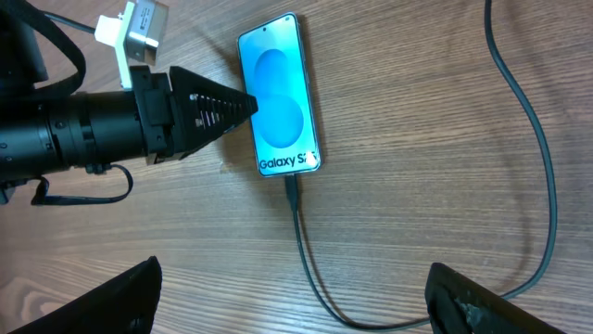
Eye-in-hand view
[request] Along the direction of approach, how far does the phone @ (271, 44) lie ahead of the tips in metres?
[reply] To be level with the phone, the gripper must still advance 0.236 m.
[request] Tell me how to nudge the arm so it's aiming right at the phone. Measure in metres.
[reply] To face the phone head-on, the hand should translate 0.023 m to the left and 0.057 m up.
